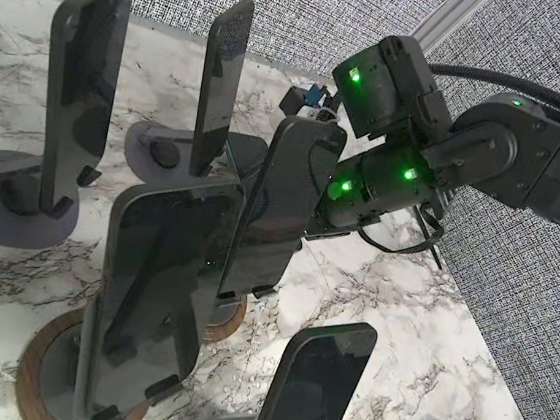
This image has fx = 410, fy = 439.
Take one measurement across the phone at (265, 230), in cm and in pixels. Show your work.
Real span ≈ 14.7 cm
Edges: (235, 293), (318, 121)
Apparent span = √((318 − 235)² + (293 − 121)²) = 191 px
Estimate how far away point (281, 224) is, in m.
0.320
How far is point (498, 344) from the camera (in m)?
0.735
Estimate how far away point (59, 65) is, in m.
0.209
